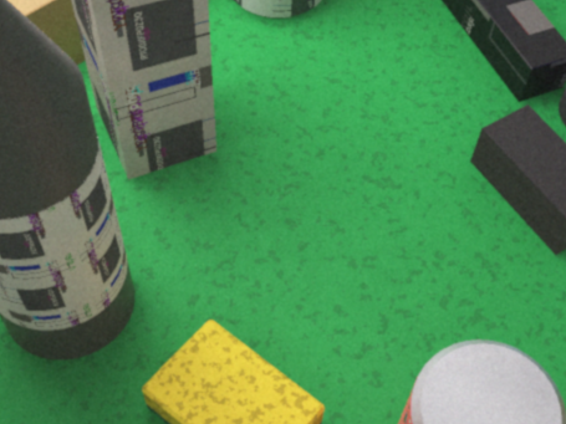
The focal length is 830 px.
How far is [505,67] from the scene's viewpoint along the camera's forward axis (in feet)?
2.056

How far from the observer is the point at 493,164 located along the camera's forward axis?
1.863ft

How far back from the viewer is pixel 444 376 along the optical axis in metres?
0.382

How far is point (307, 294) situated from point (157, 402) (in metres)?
0.119

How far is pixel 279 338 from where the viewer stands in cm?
51.1

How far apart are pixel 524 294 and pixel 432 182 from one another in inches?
4.10

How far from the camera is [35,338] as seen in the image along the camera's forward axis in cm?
48.0

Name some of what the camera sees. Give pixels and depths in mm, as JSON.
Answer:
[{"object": "bottle", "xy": [1, 133], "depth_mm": 340}, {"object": "block", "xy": [542, 178], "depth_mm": 538}]

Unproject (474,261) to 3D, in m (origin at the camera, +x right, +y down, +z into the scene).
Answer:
(0.128, 0.034, 0.545)

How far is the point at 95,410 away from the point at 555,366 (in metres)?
0.276

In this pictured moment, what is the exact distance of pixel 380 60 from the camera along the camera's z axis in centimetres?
64.5

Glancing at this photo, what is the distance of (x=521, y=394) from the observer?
0.378 meters

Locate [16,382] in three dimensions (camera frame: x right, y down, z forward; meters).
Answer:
(-0.150, 0.097, 0.494)

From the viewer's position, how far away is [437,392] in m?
0.378
